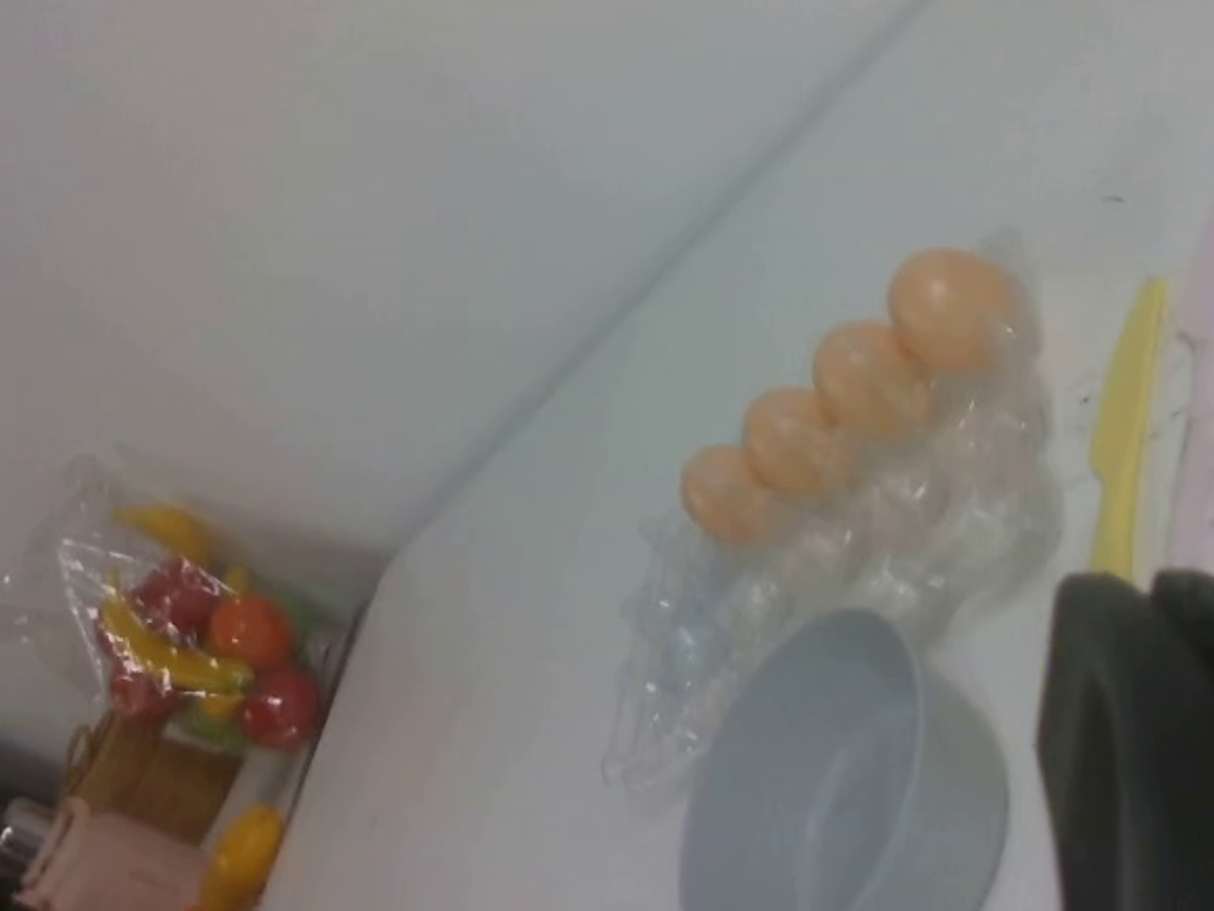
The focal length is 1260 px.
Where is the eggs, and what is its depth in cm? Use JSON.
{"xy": [951, 306], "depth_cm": 46.1}
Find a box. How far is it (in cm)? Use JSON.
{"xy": [878, 535], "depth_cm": 49.3}
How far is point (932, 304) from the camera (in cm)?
46.2
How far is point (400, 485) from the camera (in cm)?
111.1
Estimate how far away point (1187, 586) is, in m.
0.111
